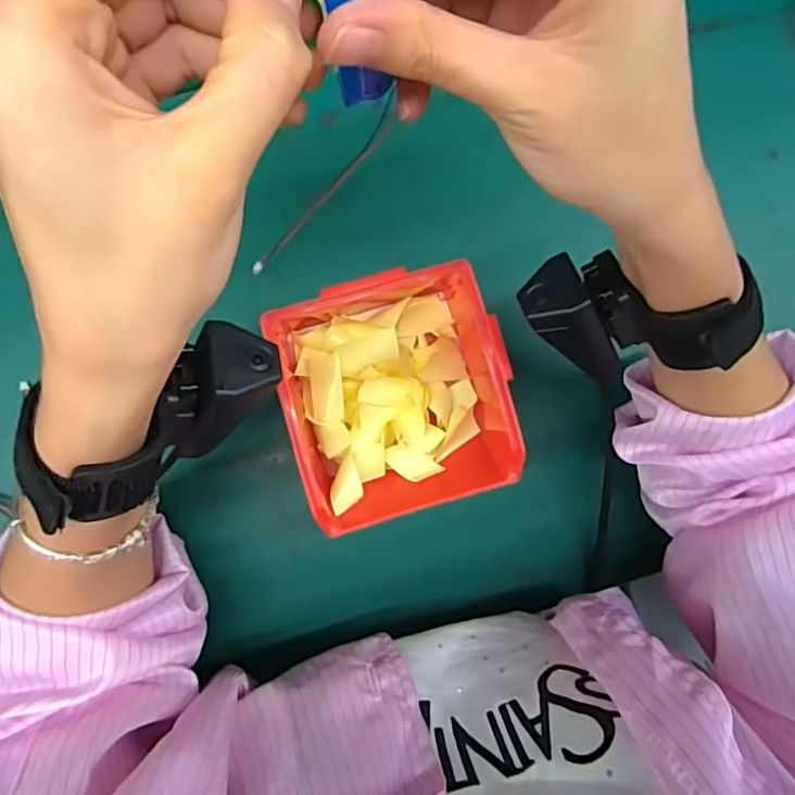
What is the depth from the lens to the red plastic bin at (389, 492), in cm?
36.6
